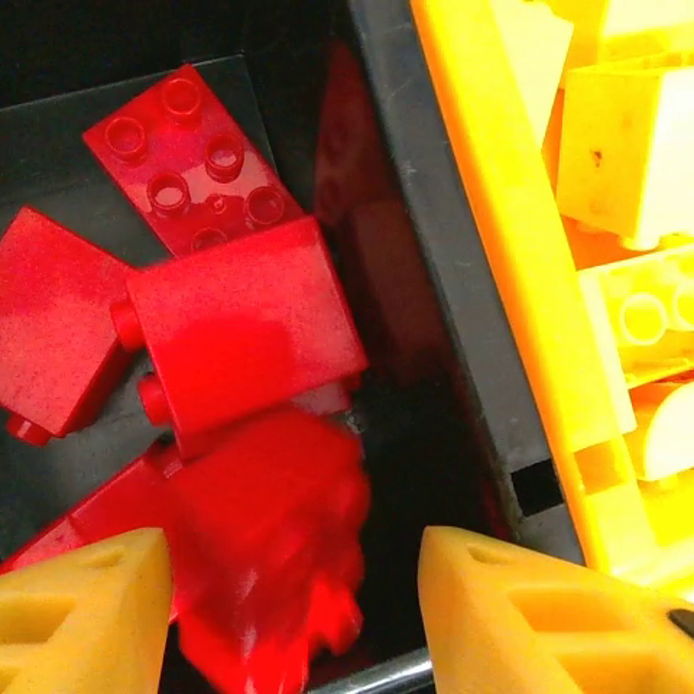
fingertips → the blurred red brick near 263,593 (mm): 9
